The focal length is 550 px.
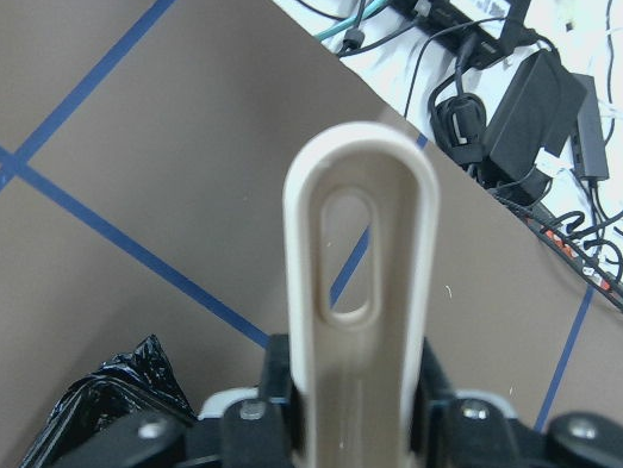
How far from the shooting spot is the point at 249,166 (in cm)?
44.8

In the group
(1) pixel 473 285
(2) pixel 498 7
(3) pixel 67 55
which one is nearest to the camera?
(3) pixel 67 55

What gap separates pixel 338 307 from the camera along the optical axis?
45.2 centimetres

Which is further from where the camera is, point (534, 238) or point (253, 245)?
point (534, 238)

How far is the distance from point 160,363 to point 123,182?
0.135 metres

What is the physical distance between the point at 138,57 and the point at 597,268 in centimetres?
52.1

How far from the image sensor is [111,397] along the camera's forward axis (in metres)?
0.319

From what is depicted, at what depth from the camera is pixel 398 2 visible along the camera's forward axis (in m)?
0.620

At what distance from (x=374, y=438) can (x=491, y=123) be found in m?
0.582

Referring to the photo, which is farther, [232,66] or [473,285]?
[473,285]

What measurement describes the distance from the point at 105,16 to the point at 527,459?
1.424 ft

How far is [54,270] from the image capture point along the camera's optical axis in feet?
1.215

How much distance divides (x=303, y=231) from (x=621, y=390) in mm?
585

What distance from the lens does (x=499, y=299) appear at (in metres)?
0.532

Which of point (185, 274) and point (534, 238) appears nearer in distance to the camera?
point (185, 274)

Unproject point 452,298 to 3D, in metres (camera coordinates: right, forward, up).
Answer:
(0.129, 0.505, -0.059)

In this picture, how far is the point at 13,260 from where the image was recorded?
36.2 centimetres

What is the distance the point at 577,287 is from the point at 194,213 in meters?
0.417

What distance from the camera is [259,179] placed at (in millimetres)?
449

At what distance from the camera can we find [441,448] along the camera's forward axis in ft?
0.364

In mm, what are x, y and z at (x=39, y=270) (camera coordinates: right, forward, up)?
(-182, 367, -25)

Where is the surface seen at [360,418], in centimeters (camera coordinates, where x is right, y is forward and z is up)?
(1.4, 15.3, -5.2)

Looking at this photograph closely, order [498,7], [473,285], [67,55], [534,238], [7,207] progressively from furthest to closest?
[498,7], [534,238], [473,285], [67,55], [7,207]
